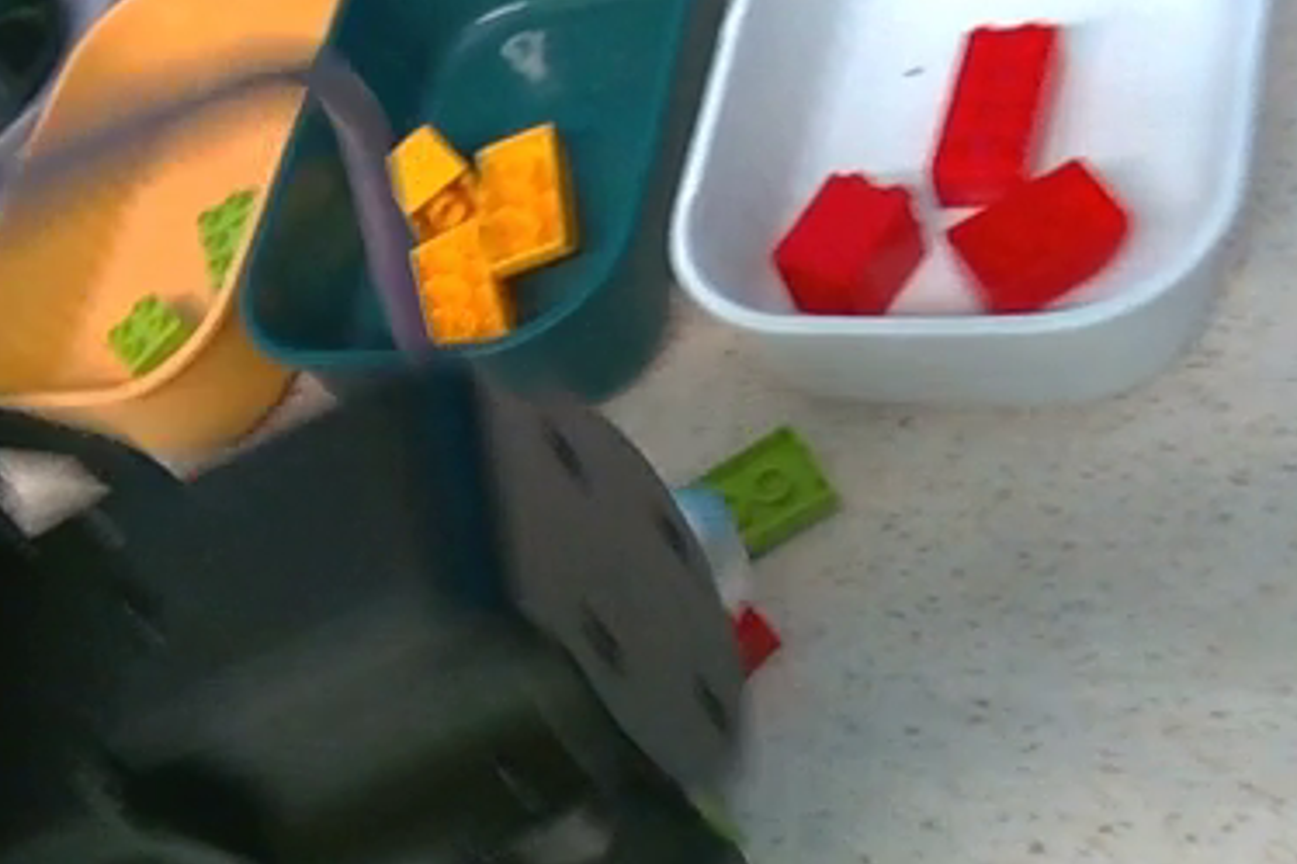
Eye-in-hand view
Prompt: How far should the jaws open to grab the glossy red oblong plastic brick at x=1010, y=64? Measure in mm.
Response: 34

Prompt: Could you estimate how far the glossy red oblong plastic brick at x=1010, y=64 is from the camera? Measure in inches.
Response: 18.1

